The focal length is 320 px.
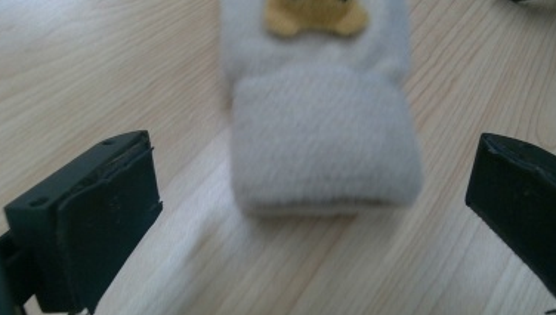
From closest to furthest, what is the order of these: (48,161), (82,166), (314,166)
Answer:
(82,166)
(314,166)
(48,161)

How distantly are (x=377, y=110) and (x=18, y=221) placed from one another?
0.113 metres

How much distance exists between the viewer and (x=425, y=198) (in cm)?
15.3

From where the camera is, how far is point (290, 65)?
13.5cm

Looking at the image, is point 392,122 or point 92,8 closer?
point 392,122

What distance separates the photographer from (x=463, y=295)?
13.9 centimetres

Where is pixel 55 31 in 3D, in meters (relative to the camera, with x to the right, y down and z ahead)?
(-0.118, -0.067, 0.173)

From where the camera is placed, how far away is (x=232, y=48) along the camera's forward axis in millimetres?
144

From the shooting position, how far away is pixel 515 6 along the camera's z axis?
0.657ft

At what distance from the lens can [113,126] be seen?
0.157m

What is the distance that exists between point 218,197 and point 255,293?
0.044 metres

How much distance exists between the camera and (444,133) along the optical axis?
165 mm

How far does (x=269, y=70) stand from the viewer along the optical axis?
0.446 feet

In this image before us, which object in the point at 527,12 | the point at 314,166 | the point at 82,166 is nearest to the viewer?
the point at 82,166

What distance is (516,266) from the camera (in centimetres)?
14.4

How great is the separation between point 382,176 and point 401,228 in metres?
0.042

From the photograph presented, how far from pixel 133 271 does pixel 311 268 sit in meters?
0.074

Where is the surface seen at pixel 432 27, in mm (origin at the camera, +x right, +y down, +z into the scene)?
(94, -79, 188)

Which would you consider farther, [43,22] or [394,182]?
[43,22]

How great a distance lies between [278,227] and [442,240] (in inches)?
3.02

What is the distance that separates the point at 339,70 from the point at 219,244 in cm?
9.0

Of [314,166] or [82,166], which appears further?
[314,166]

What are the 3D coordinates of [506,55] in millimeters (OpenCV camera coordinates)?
(138, -62, 185)
